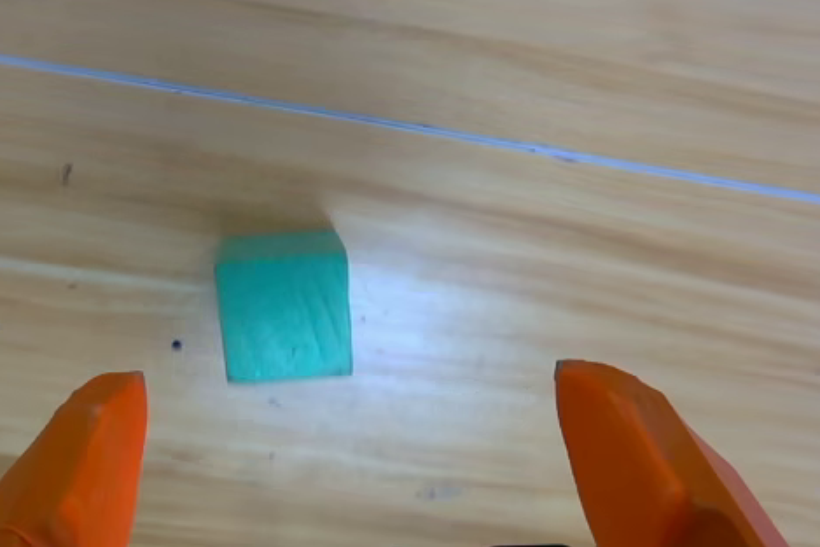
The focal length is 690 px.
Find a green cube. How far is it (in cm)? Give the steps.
Pixel: (285, 304)
Edges: (219, 312), (348, 301)
Size in the image = sqrt((348 - 219)^2 + (312 - 301)^2) = 129 px
Real size: about 3.9 cm
Distance = focal length * real size / size in the image = 690 * 3.9 / 129 = 20.9 cm
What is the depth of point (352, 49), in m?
0.224
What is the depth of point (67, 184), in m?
0.234
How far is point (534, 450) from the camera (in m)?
0.280
